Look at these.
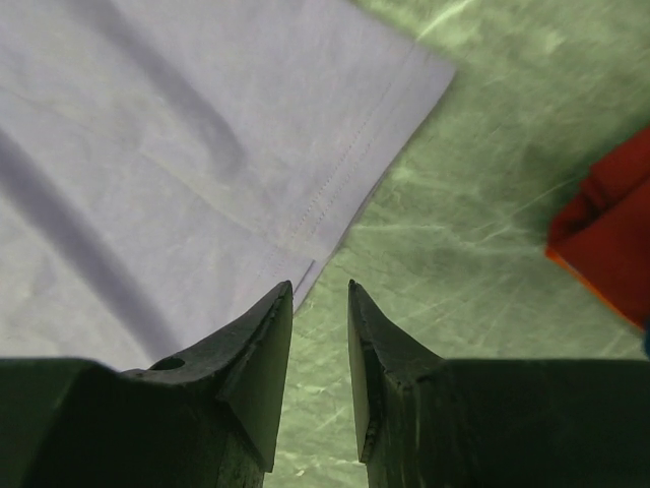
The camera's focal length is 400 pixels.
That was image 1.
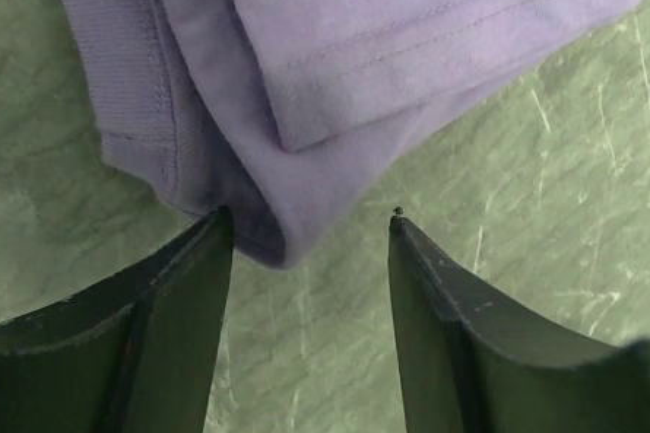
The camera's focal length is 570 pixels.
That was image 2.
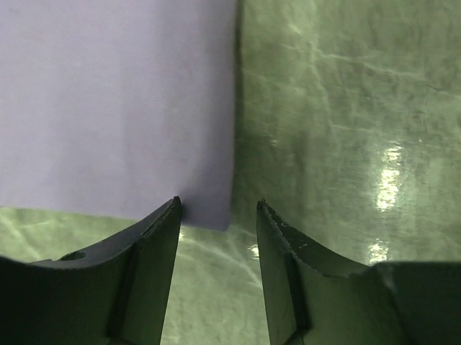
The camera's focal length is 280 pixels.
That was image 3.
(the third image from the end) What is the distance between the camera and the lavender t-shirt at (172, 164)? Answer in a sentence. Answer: By my estimate, the lavender t-shirt at (172, 164) is 18.3 cm from the camera.
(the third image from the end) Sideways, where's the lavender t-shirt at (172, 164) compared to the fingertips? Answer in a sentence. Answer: The lateral move that lines the hand up with the lavender t-shirt at (172, 164) is 6.9 cm to the left.
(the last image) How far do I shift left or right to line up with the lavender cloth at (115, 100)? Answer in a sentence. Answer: The lateral shift required before the jaws line up with the lavender cloth at (115, 100) is 6.4 cm to the left.
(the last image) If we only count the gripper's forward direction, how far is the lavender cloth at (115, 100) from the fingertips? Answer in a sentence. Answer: Only counting the approach direction, the lavender cloth at (115, 100) is forward of the fingertip plane by 6.1 cm.
